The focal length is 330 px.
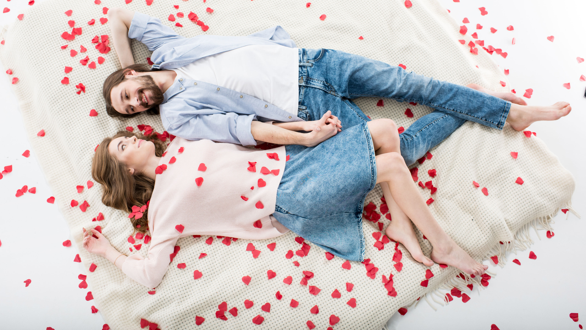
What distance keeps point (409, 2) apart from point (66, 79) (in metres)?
2.15

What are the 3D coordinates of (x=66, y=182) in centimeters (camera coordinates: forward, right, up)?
(185, -128, -10)

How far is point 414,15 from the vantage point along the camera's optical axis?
214 cm

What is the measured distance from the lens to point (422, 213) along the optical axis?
1.61m

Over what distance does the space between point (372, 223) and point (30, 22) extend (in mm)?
2335

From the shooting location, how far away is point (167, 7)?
208cm

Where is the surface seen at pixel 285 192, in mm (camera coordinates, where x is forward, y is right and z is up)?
(1596, -38, -133)

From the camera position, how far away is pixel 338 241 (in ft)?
5.41

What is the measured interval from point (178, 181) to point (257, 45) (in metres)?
0.85

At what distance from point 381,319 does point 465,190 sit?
0.81 meters

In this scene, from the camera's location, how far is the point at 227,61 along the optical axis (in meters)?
1.78

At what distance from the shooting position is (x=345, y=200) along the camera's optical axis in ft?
5.15

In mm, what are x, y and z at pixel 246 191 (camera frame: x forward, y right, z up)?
(1621, -231, -129)

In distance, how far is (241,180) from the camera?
1628 mm

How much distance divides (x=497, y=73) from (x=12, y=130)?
301 centimetres

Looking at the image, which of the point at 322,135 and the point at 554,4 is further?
the point at 554,4

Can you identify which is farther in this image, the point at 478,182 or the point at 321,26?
the point at 321,26

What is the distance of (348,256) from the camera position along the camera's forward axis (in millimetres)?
1663

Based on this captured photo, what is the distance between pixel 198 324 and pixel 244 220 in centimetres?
55

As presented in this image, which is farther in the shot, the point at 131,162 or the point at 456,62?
the point at 456,62

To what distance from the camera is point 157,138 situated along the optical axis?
6.34ft
